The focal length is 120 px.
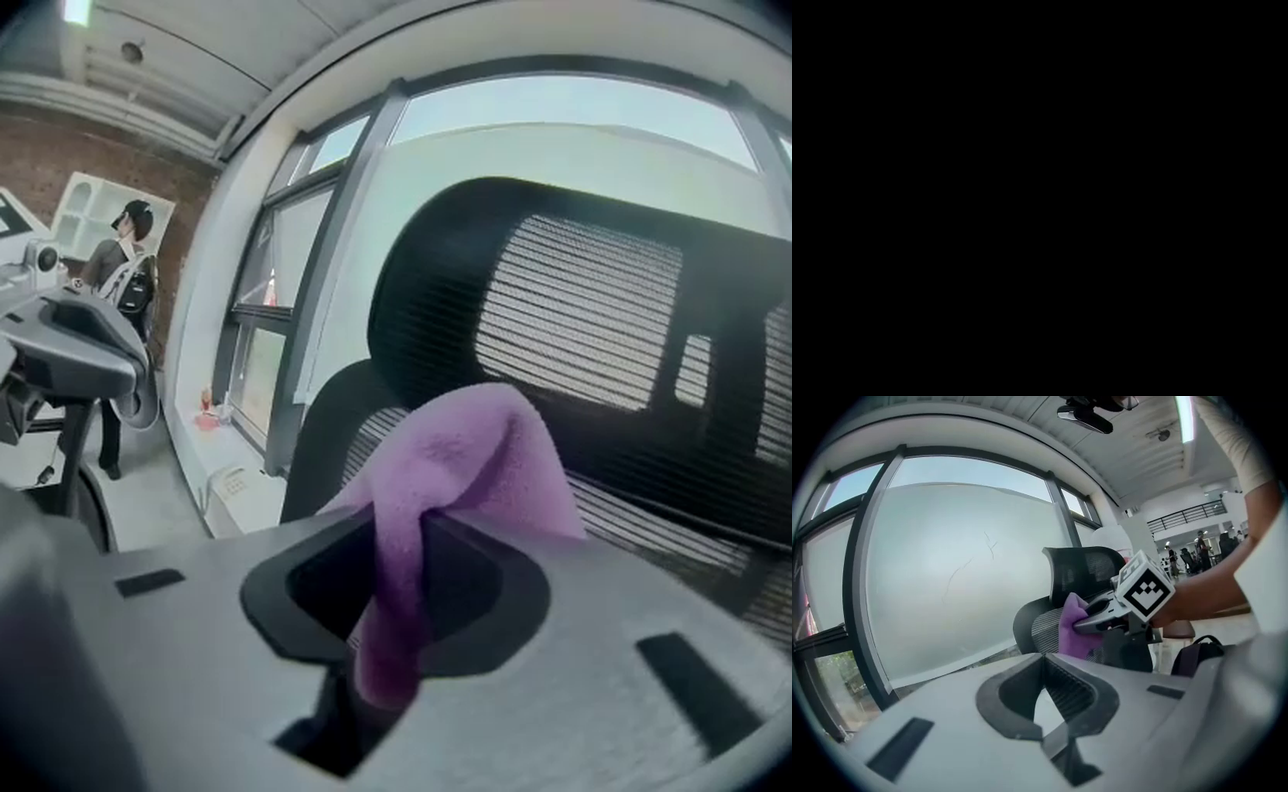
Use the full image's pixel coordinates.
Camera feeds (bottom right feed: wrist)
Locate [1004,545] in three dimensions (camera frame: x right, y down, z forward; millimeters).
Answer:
(-262, -352, 774)

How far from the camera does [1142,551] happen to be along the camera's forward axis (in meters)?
0.152

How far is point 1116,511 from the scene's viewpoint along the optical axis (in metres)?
1.781

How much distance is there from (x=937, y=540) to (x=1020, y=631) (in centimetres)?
75.0

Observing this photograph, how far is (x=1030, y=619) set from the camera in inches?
10.67

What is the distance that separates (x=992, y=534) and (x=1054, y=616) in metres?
0.742

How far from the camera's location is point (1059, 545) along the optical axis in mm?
1119

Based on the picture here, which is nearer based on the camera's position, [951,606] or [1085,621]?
[1085,621]

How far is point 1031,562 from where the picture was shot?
2.926ft

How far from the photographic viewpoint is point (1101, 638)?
9.57 inches

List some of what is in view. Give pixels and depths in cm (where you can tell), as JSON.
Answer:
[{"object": "cloth", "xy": [1070, 627], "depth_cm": 24.9}, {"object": "big curved window", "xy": [963, 575]}]

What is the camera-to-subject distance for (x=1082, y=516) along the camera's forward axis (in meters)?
1.363

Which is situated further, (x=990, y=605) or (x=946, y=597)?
(x=990, y=605)

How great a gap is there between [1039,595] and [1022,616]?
64.3 centimetres

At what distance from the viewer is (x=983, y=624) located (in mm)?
646

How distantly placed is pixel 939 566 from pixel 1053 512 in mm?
1210

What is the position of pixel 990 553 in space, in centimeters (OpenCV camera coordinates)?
(-33.0, -27.1, 71.4)
